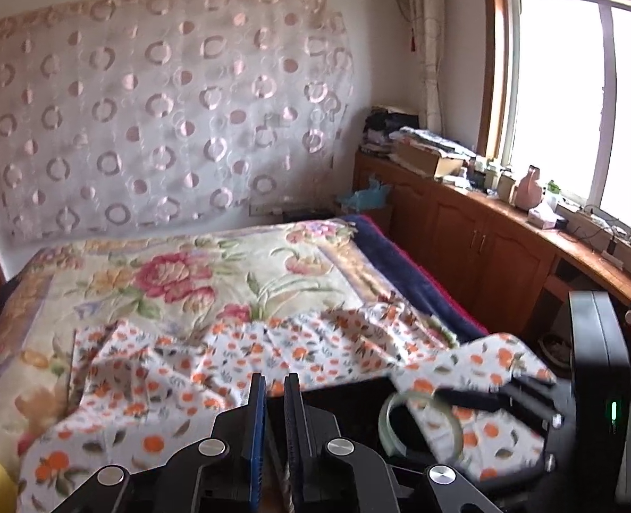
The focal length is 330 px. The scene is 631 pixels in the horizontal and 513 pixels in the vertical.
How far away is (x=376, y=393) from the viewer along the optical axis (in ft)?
0.94

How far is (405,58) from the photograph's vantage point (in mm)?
2030

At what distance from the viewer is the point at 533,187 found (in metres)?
1.32

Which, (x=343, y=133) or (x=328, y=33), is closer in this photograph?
(x=328, y=33)

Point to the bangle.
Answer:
(390, 419)

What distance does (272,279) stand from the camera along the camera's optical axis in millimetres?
1039

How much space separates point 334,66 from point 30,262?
78.66 inches

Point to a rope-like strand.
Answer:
(289,504)

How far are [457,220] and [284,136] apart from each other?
114.3cm

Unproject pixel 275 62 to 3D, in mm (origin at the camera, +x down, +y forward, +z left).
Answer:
(-1185, 1729, 200)

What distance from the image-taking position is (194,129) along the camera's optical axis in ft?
5.65

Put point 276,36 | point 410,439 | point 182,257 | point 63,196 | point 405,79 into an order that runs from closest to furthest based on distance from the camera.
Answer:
point 410,439 → point 182,257 → point 63,196 → point 276,36 → point 405,79

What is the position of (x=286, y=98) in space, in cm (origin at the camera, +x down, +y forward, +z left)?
(-98.5, 186.1, 15.3)

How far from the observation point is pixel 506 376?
0.38 metres

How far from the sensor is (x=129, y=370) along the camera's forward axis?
1.803 feet

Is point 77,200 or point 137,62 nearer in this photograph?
point 137,62

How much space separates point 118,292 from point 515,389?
3.372ft

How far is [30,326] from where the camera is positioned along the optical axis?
0.61 meters

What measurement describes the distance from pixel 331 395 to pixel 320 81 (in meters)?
2.04

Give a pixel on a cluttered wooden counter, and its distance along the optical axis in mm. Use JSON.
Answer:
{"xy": [515, 216], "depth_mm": 1295}
